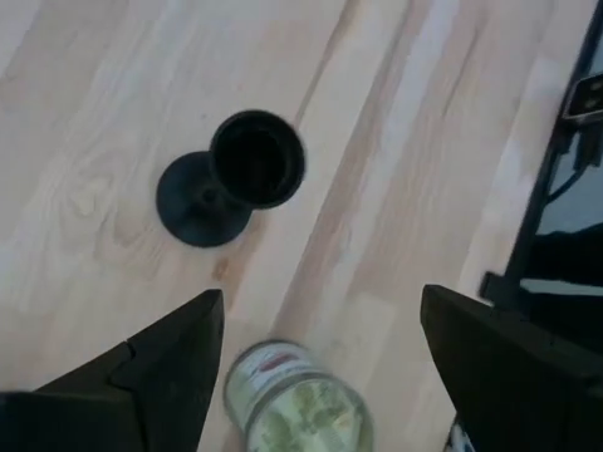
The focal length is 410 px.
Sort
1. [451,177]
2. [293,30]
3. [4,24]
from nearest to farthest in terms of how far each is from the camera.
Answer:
[4,24], [293,30], [451,177]

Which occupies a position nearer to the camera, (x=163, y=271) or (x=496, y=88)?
(x=163, y=271)

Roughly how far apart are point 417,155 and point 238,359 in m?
0.220

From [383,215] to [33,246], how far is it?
256 millimetres

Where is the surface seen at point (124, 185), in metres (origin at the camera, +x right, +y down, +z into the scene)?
(-0.122, -0.028, 0.274)

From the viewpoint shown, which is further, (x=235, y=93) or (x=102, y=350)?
(x=235, y=93)

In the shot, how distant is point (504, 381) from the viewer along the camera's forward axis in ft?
0.243

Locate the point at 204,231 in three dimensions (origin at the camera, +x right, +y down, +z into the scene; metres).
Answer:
(-0.068, 0.004, 0.282)

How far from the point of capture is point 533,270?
378 millimetres

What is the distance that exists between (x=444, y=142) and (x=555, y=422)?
1.057ft

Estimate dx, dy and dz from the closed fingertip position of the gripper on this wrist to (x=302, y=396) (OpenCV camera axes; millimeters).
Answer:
(-5, 73, 112)

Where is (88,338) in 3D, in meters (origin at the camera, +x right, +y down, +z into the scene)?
(-0.143, 0.075, 0.264)

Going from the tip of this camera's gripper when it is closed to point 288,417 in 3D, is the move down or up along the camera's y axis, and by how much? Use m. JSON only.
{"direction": "down", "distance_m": 0.083}

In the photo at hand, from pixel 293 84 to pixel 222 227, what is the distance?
124 mm

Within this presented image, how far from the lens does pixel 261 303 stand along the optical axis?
302mm

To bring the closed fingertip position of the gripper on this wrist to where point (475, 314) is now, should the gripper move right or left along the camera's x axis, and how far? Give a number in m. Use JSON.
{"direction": "right", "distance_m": 0.031}

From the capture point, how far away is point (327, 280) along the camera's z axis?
31.9 centimetres

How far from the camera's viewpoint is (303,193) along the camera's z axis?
0.315m

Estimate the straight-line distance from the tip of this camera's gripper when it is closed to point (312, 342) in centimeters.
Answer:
21.6

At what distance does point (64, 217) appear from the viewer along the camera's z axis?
0.857 feet

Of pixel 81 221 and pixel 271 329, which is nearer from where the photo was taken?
pixel 81 221

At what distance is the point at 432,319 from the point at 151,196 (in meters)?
0.229

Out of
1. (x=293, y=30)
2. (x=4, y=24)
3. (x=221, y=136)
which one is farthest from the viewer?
(x=293, y=30)

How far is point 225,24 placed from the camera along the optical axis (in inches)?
11.79

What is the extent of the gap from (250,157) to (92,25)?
0.670ft

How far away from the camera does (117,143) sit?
27.3cm

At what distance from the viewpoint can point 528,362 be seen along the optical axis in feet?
0.222
